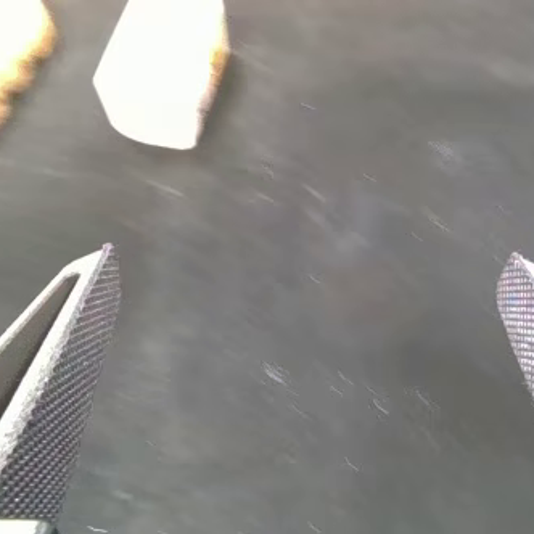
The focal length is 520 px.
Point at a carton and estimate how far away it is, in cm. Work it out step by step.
Pixel: (164, 68)
Opposite edges: (107, 47), (220, 84)
Size in the image = √((220 − 107)² + (84 − 47)²) = 119 px
True size ≈ 6.7 cm
Depth = focal length × true size / size in the image = 520 × 6.7 / 119 = 29.3 cm
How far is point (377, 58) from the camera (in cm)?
31.2
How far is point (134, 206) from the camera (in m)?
0.29
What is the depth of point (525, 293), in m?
0.12
